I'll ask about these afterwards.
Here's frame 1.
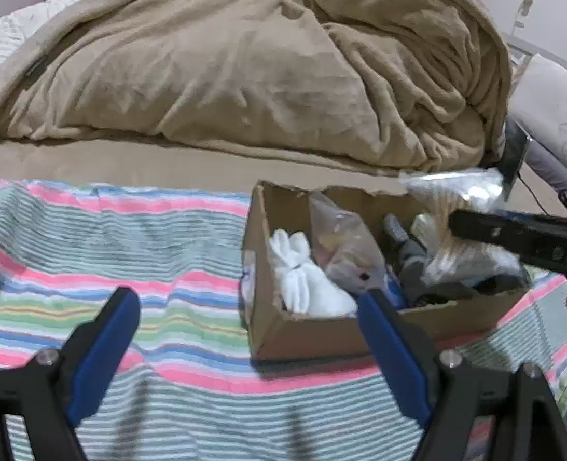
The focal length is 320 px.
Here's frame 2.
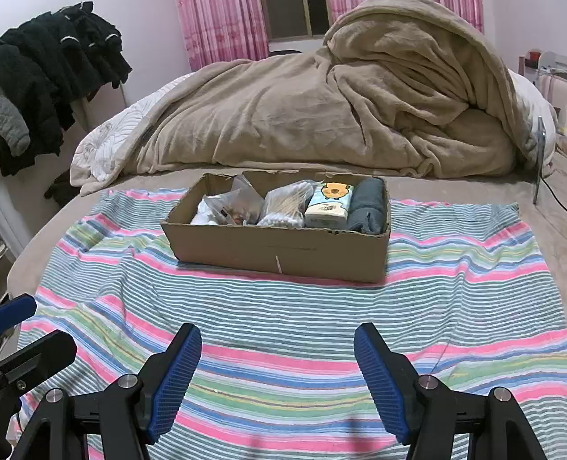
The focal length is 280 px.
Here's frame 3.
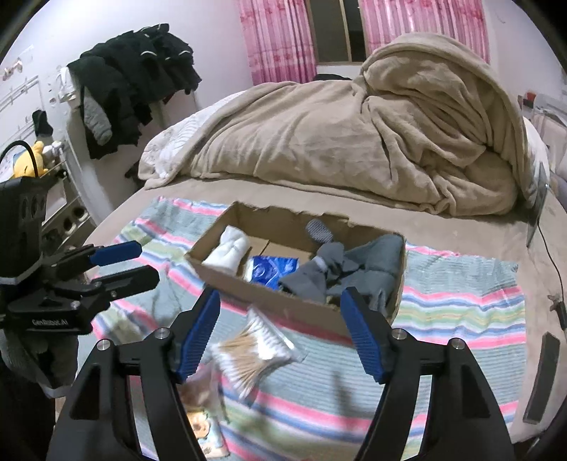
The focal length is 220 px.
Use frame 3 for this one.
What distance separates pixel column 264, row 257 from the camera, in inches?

11.7 in

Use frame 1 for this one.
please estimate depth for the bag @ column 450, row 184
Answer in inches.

7.7 in

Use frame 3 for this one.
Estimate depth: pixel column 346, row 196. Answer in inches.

18.2 in

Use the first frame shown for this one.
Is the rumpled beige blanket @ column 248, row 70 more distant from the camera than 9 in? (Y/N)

Y

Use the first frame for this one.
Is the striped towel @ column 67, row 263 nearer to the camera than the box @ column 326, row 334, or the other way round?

the box

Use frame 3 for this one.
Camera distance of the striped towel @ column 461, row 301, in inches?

8.3 in

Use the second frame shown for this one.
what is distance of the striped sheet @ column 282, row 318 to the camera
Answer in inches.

10.2 in

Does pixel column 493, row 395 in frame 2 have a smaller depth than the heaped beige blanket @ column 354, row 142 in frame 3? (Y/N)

Y

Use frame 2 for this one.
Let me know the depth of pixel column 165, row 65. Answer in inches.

90.1 in

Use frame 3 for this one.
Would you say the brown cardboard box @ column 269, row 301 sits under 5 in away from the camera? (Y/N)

N

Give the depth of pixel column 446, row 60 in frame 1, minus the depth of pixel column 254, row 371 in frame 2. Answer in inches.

8.5 in

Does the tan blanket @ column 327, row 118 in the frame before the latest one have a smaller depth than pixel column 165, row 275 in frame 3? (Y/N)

N

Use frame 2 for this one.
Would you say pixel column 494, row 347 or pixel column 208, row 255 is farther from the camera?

pixel column 208, row 255

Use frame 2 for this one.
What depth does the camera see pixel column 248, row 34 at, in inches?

89.9 in

